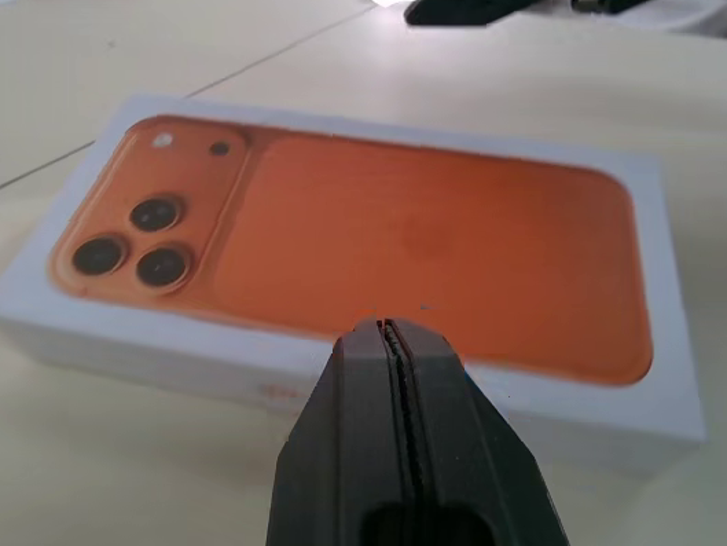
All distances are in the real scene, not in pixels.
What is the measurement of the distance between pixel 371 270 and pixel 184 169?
7.2 cm

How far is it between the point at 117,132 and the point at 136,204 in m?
0.04

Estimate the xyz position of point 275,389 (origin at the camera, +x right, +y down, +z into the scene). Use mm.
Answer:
(-22, 30, 135)

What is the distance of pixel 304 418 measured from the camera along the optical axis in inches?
2.80

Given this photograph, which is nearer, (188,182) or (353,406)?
(353,406)

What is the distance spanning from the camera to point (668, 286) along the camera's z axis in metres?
0.15

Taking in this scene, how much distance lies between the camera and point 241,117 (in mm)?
189

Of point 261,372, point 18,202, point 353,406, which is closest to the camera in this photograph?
point 353,406

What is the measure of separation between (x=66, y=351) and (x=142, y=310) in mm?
31

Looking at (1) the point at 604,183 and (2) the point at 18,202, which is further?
(2) the point at 18,202

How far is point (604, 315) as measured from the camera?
14.1 cm

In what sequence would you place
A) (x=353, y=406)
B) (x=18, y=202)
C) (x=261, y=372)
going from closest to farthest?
(x=353, y=406), (x=261, y=372), (x=18, y=202)

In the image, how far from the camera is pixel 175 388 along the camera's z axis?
152 mm

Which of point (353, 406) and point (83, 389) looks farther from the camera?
point (83, 389)

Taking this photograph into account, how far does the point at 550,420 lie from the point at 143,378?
0.358 feet

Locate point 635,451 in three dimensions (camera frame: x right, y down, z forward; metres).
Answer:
(0.066, 0.043, 0.132)

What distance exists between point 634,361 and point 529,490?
0.09 meters

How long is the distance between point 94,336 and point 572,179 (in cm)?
14.3

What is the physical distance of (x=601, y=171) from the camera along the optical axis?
0.17 m

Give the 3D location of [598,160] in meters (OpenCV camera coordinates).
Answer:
(0.074, -0.036, 0.175)

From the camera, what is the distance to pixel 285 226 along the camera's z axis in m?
0.15

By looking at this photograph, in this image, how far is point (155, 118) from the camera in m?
0.20

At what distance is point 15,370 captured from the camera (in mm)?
158
